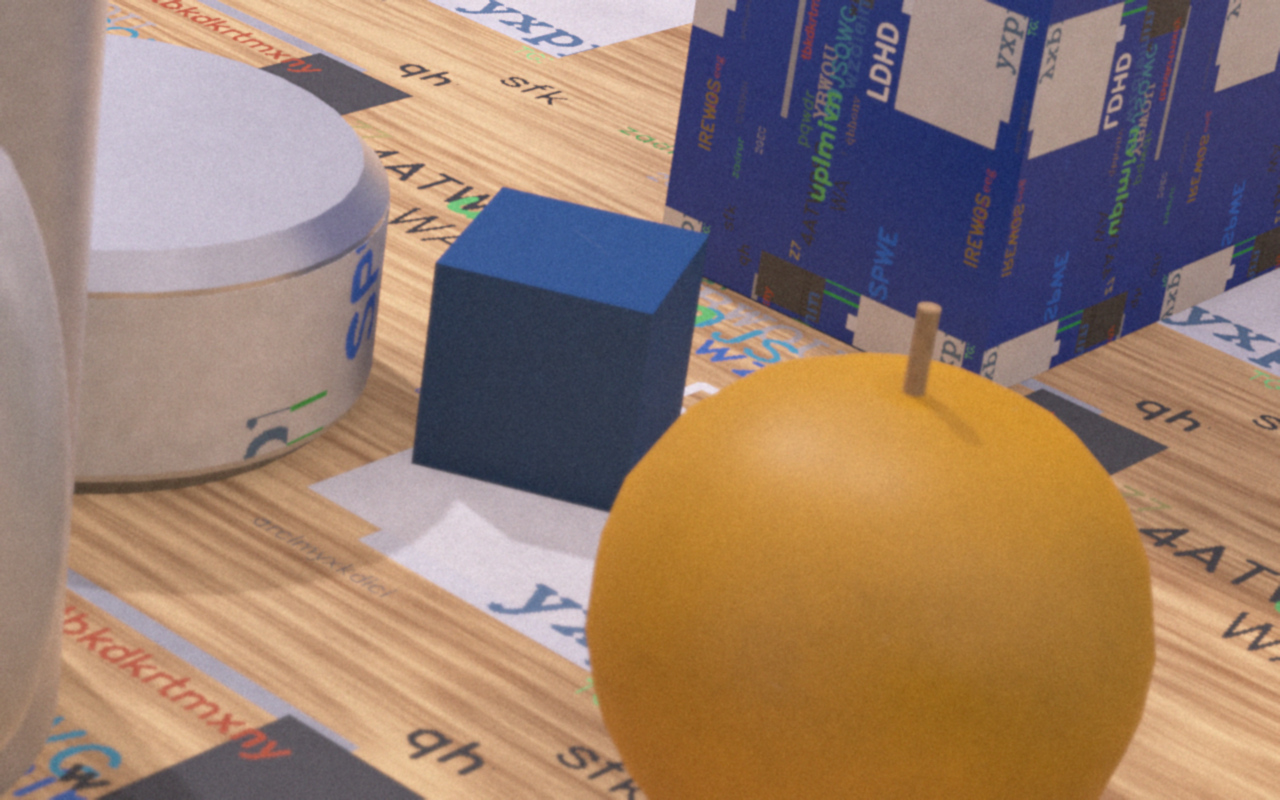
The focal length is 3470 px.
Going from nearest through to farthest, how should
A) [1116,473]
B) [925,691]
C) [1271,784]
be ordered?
[925,691]
[1271,784]
[1116,473]

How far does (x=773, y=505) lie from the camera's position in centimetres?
36.2

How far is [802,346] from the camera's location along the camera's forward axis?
1.718 ft

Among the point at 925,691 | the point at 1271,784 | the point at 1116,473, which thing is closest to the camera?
the point at 925,691

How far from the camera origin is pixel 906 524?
35.9cm

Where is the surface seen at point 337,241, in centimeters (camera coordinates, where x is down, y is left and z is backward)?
(-2.1, 4.0, -45.6)

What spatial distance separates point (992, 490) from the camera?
1.194 ft

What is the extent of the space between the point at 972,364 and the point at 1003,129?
0.037 metres

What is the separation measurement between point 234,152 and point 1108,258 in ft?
0.456

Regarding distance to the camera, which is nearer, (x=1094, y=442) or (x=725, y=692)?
(x=725, y=692)

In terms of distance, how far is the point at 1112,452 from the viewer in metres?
0.505

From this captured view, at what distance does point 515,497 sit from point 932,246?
0.082 metres

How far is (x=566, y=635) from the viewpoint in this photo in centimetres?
43.5

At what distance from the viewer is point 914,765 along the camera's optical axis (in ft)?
1.177

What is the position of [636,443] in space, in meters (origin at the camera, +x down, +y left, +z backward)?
(0.006, 0.000, -0.463)

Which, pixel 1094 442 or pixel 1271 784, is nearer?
pixel 1271 784

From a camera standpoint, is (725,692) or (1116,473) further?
(1116,473)

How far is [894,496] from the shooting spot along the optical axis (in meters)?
0.361

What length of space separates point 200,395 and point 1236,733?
0.139m

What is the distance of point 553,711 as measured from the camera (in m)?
0.418

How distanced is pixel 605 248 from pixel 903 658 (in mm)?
128

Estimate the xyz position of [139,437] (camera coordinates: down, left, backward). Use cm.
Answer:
(0.5, 6.4, -44.5)

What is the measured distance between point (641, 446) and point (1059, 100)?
83mm
